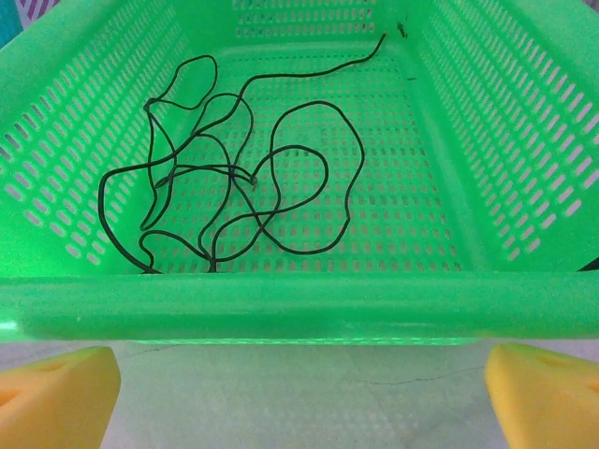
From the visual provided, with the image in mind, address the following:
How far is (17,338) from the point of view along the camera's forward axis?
0.085m

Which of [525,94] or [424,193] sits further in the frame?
[424,193]

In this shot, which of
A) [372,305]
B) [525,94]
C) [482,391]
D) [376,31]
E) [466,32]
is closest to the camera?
[372,305]

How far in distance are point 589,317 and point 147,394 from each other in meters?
0.161

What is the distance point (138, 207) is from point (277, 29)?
9.37 inches

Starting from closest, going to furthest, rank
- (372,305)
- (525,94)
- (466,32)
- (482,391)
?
(372,305) → (482,391) → (525,94) → (466,32)

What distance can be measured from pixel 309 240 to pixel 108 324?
5.27 inches

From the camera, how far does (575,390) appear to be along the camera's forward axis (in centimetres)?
6.6

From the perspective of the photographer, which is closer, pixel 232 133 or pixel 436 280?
pixel 436 280

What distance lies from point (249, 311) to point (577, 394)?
63mm

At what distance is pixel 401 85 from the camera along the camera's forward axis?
0.306m

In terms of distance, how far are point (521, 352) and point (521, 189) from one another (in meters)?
0.117

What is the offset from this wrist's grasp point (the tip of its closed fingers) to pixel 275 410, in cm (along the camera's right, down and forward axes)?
(-1.0, 4.2, 6.0)

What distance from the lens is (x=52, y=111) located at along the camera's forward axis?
172 mm

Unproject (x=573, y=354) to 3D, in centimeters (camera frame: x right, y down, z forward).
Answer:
(12.3, 5.7, 16.2)

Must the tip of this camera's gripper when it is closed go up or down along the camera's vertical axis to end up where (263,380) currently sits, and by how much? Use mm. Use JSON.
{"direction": "down", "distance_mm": 33}

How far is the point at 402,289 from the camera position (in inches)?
3.18

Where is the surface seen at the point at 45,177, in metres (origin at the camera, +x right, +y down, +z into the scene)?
(-0.111, -0.022, 0.162)

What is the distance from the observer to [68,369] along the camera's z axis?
7.7cm

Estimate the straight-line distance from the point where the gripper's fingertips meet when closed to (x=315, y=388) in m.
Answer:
0.074

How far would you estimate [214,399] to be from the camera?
0.157 metres

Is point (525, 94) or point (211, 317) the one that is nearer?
point (211, 317)

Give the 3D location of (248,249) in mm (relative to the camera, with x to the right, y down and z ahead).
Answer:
(-26, 13, 202)

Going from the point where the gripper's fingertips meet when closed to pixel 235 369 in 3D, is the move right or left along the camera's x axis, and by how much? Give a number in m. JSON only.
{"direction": "left", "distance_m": 0.028}

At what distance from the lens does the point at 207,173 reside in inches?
9.61

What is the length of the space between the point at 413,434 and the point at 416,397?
15mm

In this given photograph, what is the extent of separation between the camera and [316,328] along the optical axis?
81 millimetres
